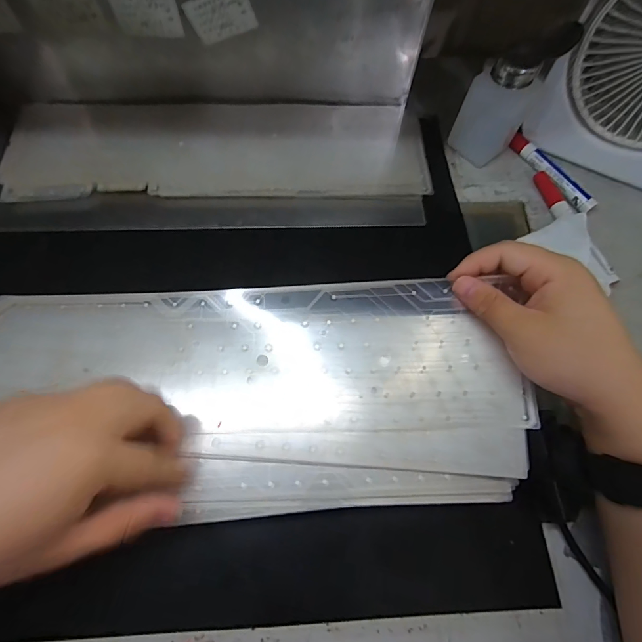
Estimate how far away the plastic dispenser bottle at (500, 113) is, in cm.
37.7
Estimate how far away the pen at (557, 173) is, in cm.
41.1
